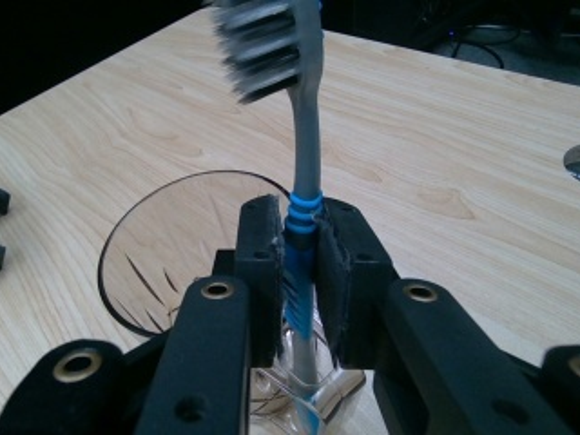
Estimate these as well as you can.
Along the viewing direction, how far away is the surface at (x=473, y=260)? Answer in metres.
Depth: 0.237 m.
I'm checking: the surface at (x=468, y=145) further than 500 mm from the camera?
no
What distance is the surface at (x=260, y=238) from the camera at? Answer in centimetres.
Estimated at 8.5 cm.
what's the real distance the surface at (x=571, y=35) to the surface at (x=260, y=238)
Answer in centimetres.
approx 201.9 cm
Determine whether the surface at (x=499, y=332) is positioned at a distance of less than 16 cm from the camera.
no
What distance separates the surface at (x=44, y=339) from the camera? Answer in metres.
Close to 0.238 m.
